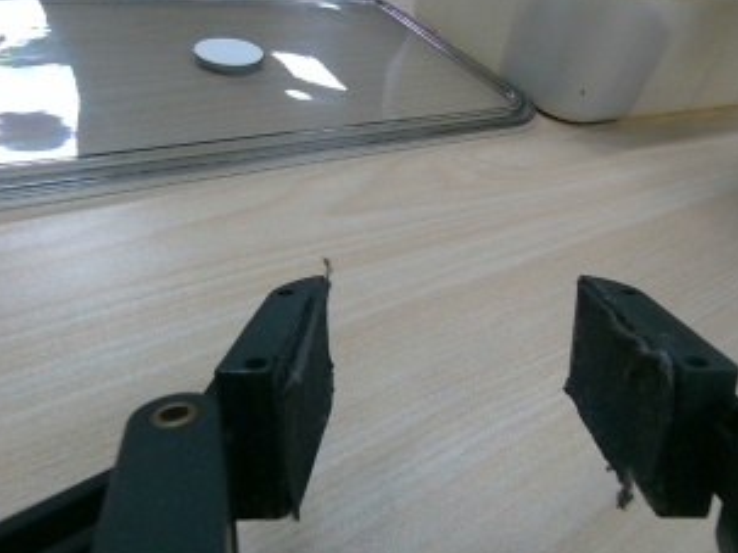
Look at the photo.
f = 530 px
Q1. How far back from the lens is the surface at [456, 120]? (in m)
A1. 0.274 m

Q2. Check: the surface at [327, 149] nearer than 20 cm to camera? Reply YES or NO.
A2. NO

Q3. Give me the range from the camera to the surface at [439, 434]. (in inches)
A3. 5.5 in

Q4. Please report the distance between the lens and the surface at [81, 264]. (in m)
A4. 0.166 m

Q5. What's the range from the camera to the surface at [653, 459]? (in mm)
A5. 71 mm

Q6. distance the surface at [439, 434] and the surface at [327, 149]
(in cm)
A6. 14.4 cm

